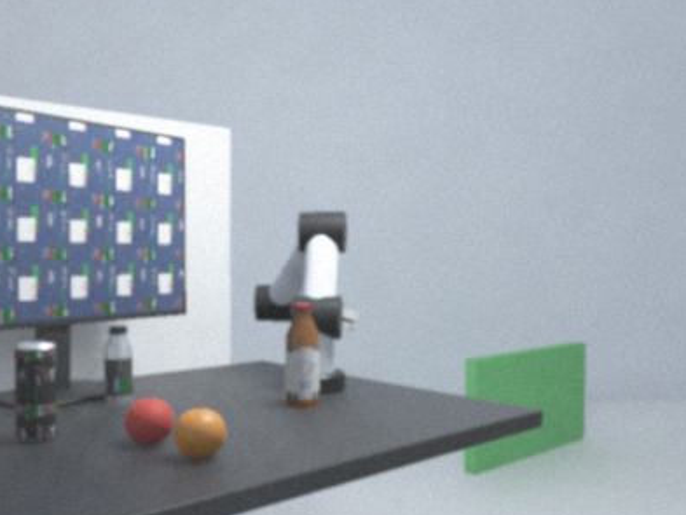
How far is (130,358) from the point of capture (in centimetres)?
125.0

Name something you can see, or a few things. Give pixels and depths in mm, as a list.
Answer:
- monitor [20,224]: 1241 mm
- can [35,391]: 974 mm
- bottle [302,360]: 1214 mm

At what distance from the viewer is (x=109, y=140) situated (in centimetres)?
139.0

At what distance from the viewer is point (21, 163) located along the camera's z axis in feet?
4.083

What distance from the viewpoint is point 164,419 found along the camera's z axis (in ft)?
3.174

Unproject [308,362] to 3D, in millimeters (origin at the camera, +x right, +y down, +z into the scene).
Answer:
(-60, 176, 1216)

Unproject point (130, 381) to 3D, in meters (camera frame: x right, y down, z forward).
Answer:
(-0.368, 0.214, 1.250)

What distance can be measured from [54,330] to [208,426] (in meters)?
0.545

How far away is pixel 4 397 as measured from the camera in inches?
49.14

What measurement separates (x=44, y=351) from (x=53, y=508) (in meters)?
0.305

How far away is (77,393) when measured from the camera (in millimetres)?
1284

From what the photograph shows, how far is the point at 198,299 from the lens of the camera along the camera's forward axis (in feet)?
5.996

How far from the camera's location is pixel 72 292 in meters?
1.323
